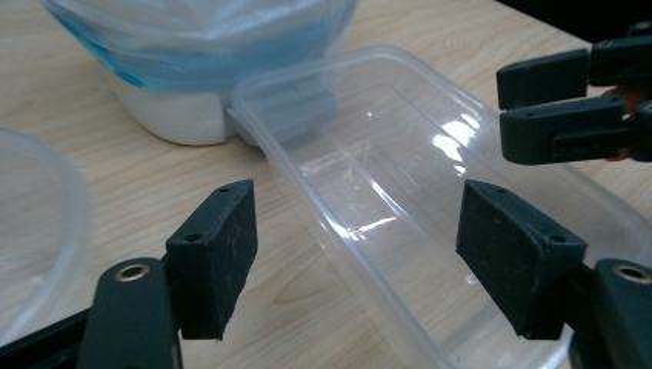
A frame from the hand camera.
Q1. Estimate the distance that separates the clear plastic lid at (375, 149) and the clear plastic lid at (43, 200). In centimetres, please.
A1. 20.5 cm

